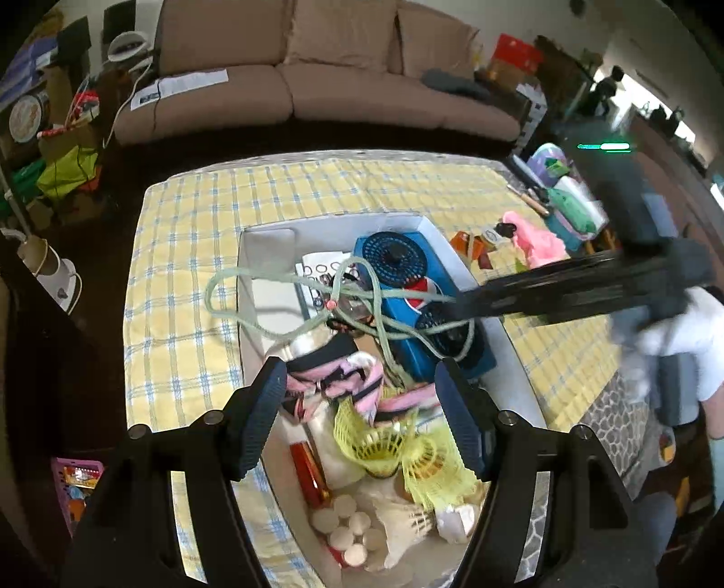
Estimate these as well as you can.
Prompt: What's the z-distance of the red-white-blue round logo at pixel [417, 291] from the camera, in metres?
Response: around 0.249 m

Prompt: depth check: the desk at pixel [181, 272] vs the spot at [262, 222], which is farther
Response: the spot at [262, 222]

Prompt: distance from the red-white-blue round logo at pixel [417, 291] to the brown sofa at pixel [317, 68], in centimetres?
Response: around 117.4 cm

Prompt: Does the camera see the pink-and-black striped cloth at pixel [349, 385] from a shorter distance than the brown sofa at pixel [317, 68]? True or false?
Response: true

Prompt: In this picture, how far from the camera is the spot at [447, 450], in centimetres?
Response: around 18.2 cm

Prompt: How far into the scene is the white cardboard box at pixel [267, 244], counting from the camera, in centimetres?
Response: around 24.5 cm

